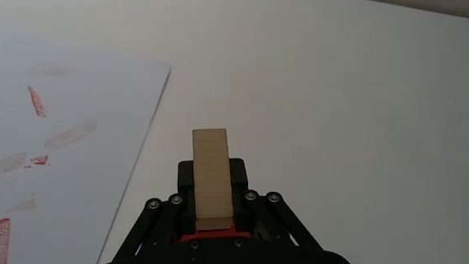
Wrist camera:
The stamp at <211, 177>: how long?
48 millimeters
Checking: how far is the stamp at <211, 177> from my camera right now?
159 millimeters
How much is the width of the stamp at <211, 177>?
18 millimeters
